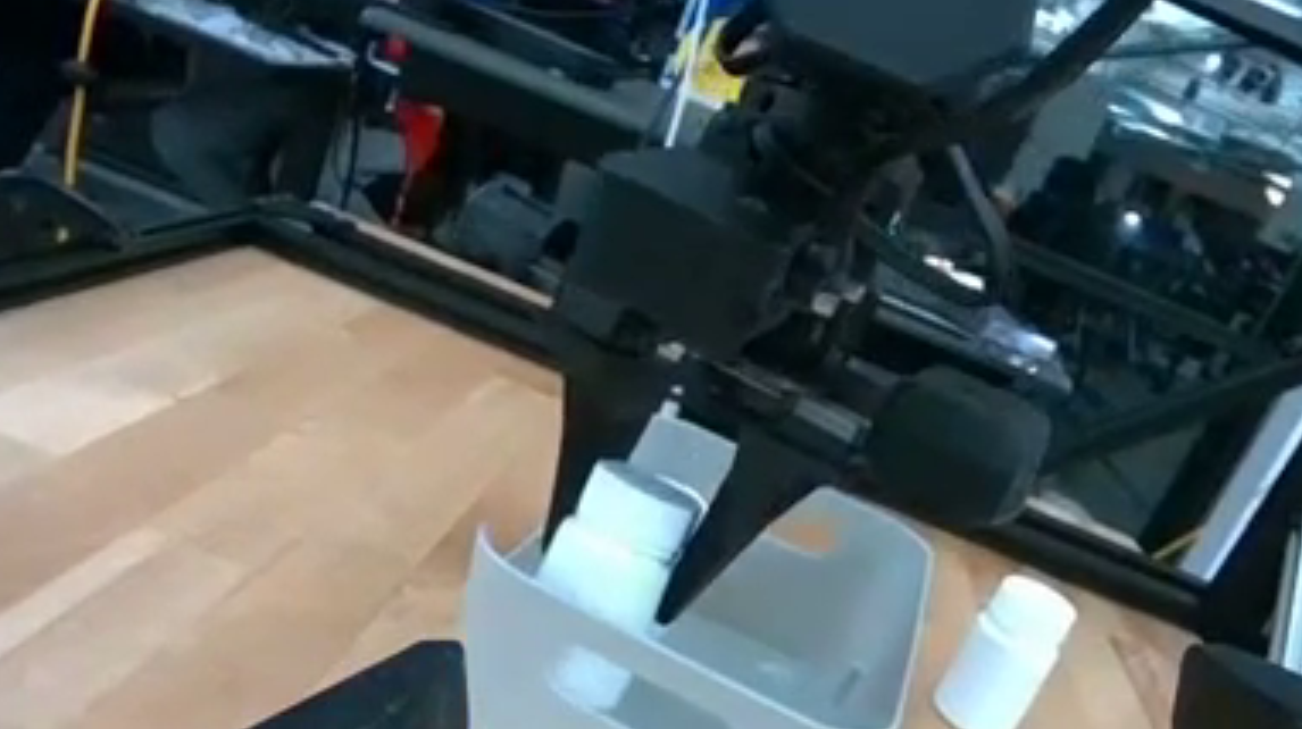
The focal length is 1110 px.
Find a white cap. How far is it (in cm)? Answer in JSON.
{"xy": [635, 505], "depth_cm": 34.1}
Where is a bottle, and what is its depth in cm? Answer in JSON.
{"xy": [1013, 642], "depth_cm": 50.8}
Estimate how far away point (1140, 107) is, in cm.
336.2
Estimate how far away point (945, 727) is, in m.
0.516
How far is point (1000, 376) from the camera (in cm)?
111.9
